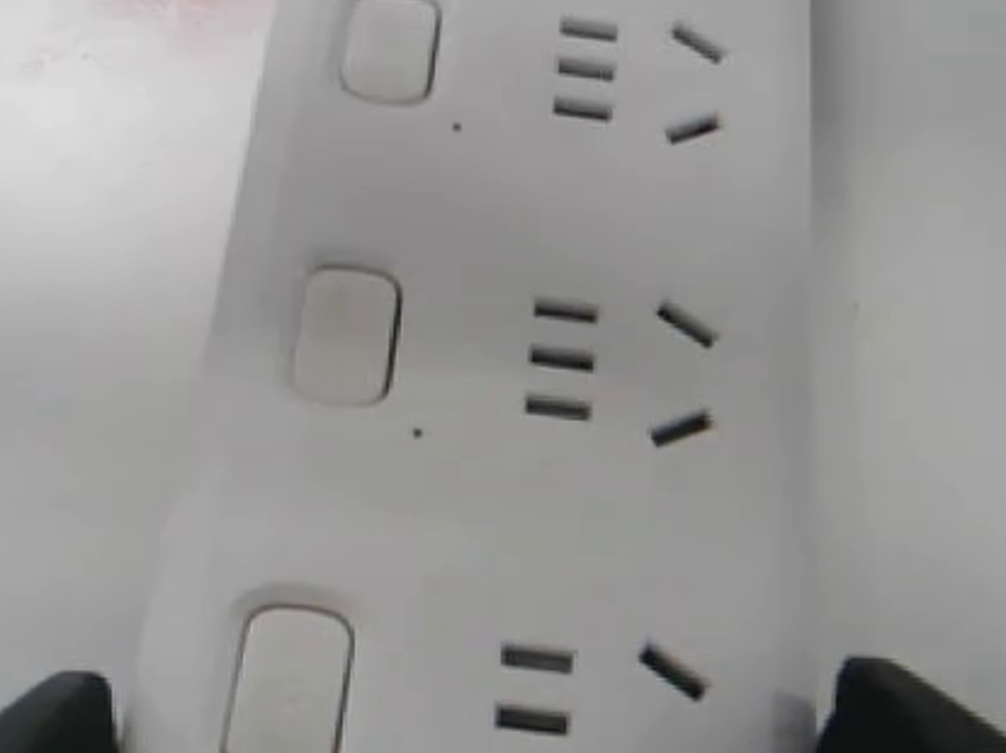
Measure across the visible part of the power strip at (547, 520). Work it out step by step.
Real size ≈ 6.5 cm
Opposite edges: (170, 516), (807, 523)
Apparent size = √((807 − 170)² + (523 − 516)²) = 637 px
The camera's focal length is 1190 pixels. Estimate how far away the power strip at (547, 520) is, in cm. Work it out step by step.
Distance from the camera = focal length × real size / apparent size = 1190 × 6.5 / 637 = 12.1 cm
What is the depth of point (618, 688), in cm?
11.4
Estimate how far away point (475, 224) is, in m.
0.132
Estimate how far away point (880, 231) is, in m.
0.182
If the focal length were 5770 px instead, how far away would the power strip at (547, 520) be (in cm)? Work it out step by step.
Distance from the camera = focal length × real size / apparent size = 5770 × 6.5 / 637 = 58.9 cm
